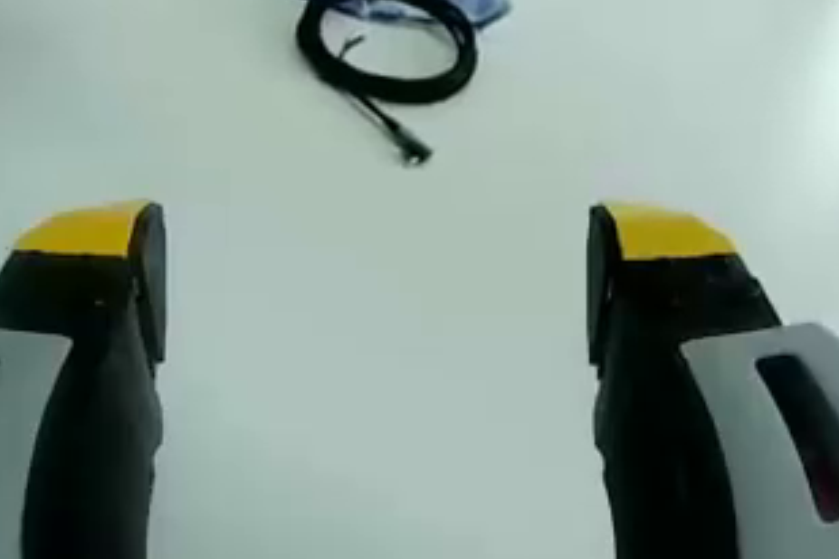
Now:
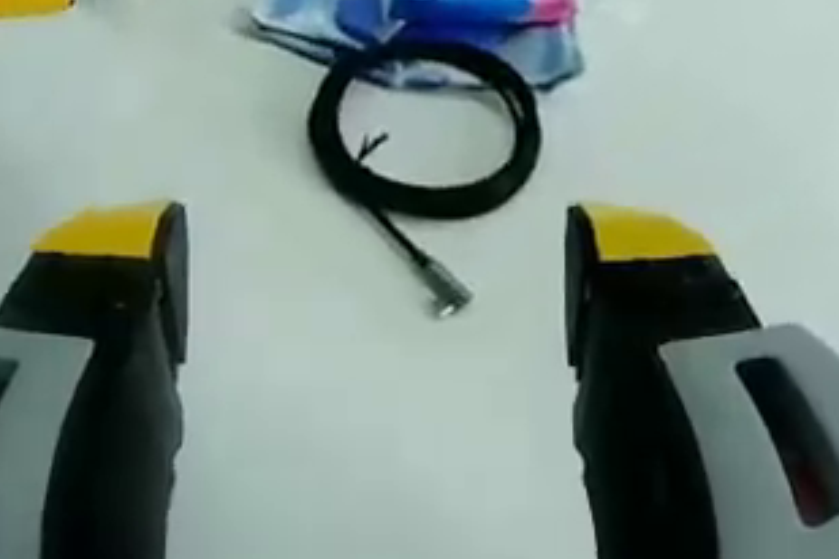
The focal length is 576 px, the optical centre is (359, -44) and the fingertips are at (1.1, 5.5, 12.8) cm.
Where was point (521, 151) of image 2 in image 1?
[462, 63]
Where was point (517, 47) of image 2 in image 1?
out of view
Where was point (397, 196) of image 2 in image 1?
[368, 85]
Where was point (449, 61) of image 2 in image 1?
out of view
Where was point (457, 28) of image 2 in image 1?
out of view
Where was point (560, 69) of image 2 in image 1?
[491, 11]
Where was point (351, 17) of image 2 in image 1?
out of view
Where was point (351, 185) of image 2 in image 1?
[331, 76]
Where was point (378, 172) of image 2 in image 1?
[355, 65]
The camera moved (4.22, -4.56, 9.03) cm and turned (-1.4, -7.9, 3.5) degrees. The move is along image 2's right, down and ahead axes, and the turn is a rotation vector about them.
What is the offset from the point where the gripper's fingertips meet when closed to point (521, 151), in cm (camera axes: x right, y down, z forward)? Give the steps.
Match in image 1: (462, 63)
Lens distortion: too large to triangulate
Estimated depth ~ 28.1 cm
Right of the camera ~ 8.5 cm
Down from the camera ~ 10.2 cm
Offset = (right, down, depth) - fingertips = (8.5, 10.2, 28.1) - (1.1, 5.5, 12.8) = (7.4, 4.7, 15.3) cm
Is that point where the fingertips would close? no
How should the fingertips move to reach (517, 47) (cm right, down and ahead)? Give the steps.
Match in image 1: out of view, so can't triangulate
Estimated depth ~ 36.2 cm
Right of the camera ~ 10.3 cm
Down from the camera ~ 5.9 cm
Offset = (right, down, depth) - fingertips = (10.3, 5.9, 36.2) - (1.1, 5.5, 12.8) = (9.2, 0.4, 23.4) cm
Is that point where the fingertips would close? no
